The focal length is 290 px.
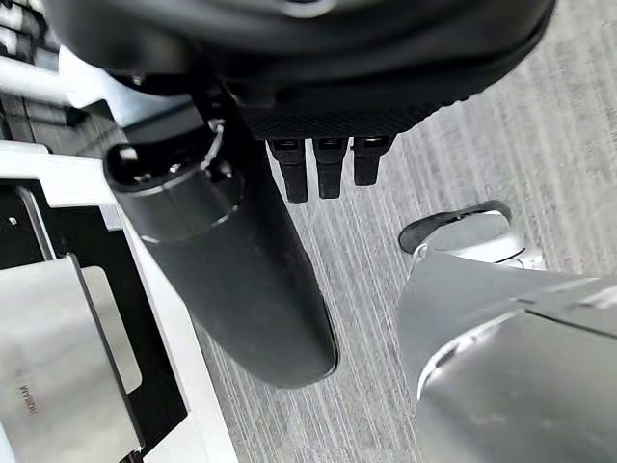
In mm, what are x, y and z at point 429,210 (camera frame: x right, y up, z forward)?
(247, 61, 587)

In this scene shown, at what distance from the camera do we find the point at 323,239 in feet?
2.24

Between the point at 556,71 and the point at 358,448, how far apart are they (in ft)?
2.88

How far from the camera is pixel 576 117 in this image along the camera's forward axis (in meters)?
0.49

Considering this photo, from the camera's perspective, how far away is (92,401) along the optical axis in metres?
0.41

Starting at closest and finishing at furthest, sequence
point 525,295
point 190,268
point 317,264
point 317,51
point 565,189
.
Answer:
point 317,51
point 190,268
point 525,295
point 565,189
point 317,264

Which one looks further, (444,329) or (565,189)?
(565,189)

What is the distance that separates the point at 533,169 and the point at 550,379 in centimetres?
55.1

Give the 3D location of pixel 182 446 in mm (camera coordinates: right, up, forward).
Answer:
(-312, -513, 722)

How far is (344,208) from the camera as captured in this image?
2.156ft

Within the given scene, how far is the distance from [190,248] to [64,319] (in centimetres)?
50.1

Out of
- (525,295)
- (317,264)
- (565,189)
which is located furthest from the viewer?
(317,264)

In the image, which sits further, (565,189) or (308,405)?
(308,405)

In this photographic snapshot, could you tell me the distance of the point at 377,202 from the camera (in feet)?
2.06

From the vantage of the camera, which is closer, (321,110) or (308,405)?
(321,110)

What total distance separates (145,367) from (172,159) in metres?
0.78

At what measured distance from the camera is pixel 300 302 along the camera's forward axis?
87 mm

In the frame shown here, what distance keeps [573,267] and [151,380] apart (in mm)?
900

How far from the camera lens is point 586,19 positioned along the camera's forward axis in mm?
463

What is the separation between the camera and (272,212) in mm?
73

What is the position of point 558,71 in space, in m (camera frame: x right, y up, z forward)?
(0.428, 0.288, 0.488)

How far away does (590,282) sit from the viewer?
5.47 inches

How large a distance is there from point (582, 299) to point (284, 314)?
0.443 feet
